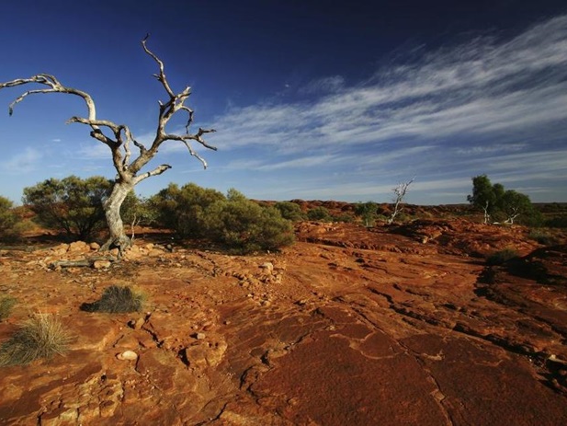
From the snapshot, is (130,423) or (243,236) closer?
(130,423)

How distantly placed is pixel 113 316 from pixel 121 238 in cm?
590

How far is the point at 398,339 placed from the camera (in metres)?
4.97

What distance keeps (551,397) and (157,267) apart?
8.59 m

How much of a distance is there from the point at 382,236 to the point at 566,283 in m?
9.82

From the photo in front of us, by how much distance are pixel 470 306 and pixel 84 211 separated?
42.8 ft

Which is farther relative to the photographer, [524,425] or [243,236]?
[243,236]

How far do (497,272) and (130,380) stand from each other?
1040cm

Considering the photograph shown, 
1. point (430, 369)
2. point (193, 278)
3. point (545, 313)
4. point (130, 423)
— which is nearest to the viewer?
point (130, 423)

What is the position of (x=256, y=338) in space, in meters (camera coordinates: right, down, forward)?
(-0.43, 2.01, 5.01)

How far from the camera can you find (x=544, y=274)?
8.66 m

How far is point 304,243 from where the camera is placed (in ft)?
48.3

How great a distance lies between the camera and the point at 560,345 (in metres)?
4.70

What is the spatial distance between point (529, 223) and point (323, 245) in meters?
31.4

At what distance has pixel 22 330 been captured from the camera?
4273 mm

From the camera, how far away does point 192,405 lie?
343cm

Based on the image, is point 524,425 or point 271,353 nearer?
point 524,425

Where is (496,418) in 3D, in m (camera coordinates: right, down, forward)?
(2.17, 2.09, 3.24)

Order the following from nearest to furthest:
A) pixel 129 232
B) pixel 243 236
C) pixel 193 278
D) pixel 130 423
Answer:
pixel 130 423 → pixel 193 278 → pixel 243 236 → pixel 129 232

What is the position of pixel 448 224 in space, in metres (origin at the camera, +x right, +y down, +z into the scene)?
(9.92, 0.69, 19.03)

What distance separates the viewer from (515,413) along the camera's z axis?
130 inches

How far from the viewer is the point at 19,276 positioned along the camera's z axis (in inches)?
294

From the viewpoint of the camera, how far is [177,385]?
12.3 feet
